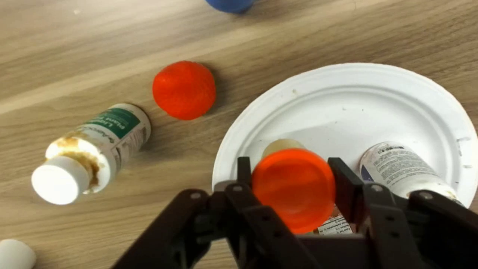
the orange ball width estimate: 4.3 centimeters.
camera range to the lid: 15.8 centimeters.
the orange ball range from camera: 18.2 centimeters.
